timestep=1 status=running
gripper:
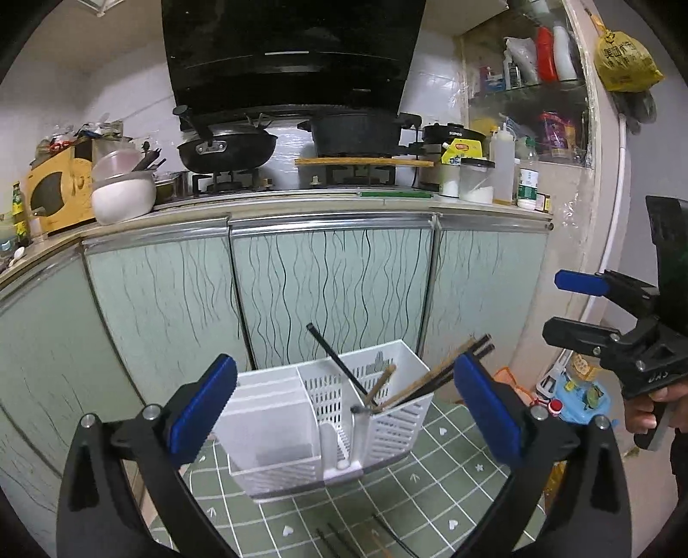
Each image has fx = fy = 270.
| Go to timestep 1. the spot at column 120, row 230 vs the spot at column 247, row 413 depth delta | 228 millimetres |
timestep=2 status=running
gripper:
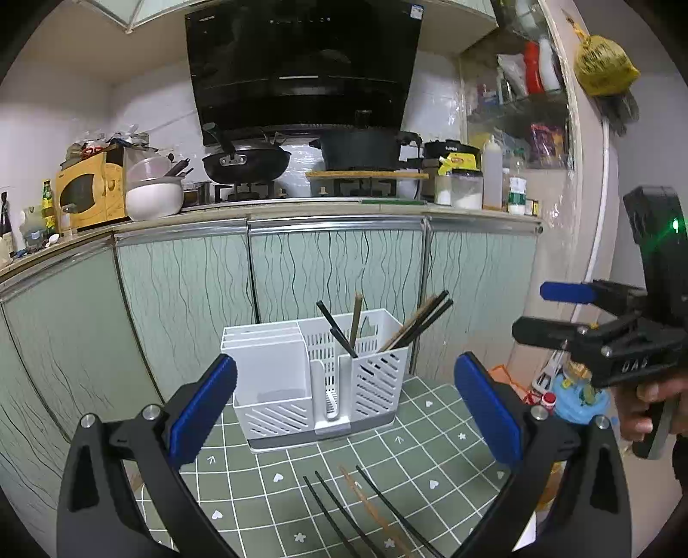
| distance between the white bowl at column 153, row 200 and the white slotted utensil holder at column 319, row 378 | 632 millimetres |
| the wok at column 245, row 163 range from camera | 720 millimetres |
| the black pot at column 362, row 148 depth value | 778 millimetres |
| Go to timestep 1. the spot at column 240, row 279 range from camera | 549 millimetres |
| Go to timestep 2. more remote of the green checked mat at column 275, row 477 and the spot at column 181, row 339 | the spot at column 181, row 339 |
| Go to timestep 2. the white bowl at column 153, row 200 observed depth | 546 millimetres |
